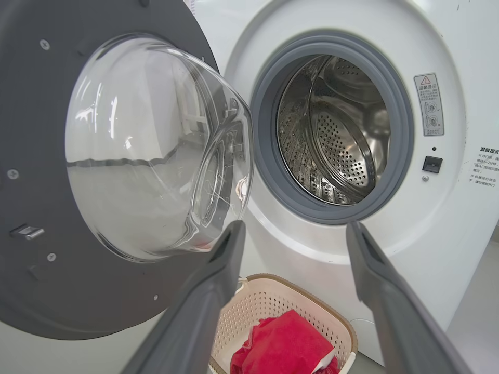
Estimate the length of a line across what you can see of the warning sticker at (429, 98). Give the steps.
True size ≈ 7.9 cm
Opposite edges: (425, 74), (435, 135)
Size in the image = √((435 − 425)² + (135 − 74)²) = 62 px
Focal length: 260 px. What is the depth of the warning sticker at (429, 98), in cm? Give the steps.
Distance from the camera = focal length × true size / size in the image = 260 × 7.9 / 62 = 33.1 cm
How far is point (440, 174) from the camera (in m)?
0.348
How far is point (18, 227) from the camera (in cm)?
17.8
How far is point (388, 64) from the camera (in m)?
0.344
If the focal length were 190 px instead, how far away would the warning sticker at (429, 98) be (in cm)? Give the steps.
Distance from the camera = focal length × true size / size in the image = 190 × 7.9 / 62 = 24.2 cm
